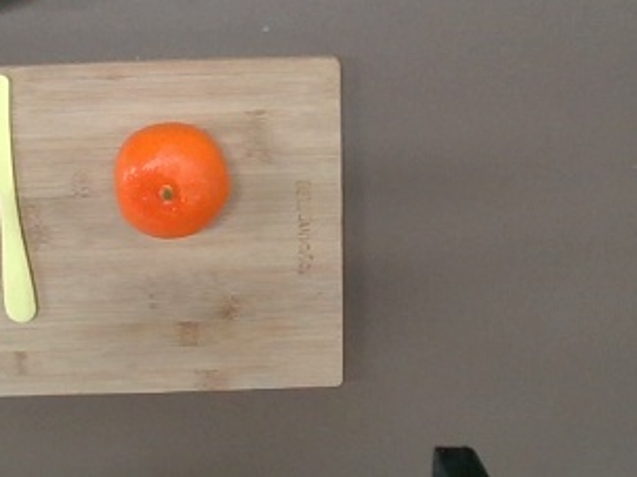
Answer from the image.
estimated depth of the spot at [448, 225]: 59.4 cm
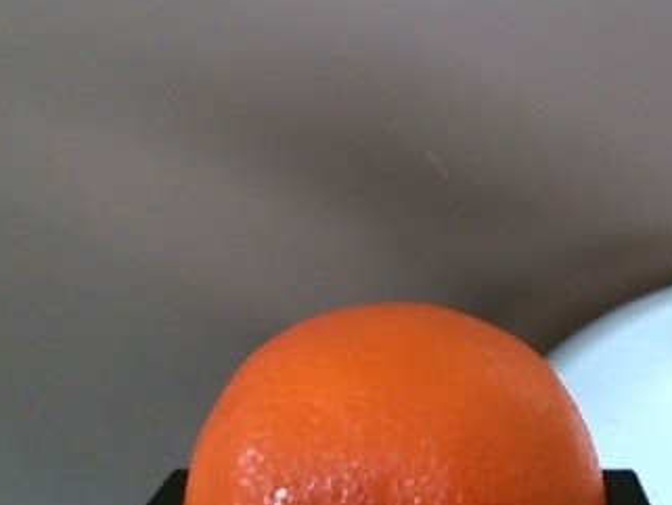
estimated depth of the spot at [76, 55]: 30.3 cm
